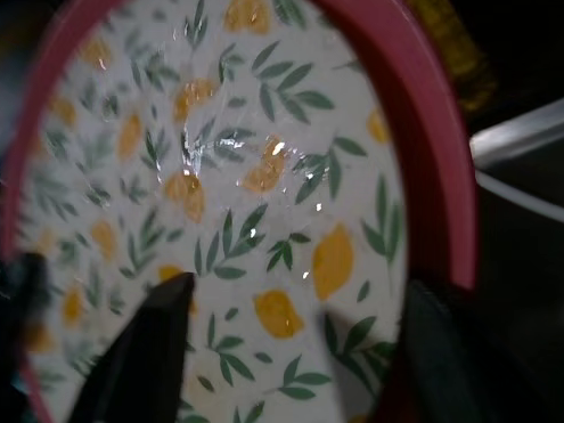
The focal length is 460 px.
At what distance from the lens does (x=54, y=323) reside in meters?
0.20

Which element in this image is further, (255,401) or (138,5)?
(138,5)

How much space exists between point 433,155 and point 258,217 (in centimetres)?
5.6

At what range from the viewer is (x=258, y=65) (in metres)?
0.15

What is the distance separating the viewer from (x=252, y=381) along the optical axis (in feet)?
0.47

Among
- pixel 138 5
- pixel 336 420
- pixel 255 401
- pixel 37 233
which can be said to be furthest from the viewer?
pixel 37 233

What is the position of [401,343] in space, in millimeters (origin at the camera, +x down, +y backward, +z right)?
(31, -112, 29)

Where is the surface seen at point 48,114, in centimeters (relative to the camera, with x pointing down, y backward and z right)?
(-4.7, -21.6, -11.2)

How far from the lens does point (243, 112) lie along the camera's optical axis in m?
0.15

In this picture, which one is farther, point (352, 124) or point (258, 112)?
point (258, 112)

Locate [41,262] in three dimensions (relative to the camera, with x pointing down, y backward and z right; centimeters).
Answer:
(2.4, -21.1, -11.3)

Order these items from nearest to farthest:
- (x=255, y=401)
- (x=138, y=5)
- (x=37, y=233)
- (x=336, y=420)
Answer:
(x=336, y=420) → (x=255, y=401) → (x=138, y=5) → (x=37, y=233)

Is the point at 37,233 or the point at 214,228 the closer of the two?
the point at 214,228

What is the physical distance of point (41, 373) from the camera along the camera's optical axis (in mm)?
200

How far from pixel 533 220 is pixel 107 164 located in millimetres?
346

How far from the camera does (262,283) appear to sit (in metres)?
0.14

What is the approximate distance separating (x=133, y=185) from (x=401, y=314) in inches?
4.61

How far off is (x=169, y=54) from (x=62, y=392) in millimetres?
146

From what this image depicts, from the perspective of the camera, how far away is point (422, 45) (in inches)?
4.59

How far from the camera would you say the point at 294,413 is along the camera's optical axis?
13.3cm

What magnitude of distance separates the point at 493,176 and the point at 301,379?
323mm

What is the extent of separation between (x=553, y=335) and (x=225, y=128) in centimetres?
39.7

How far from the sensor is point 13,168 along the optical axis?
0.733 ft
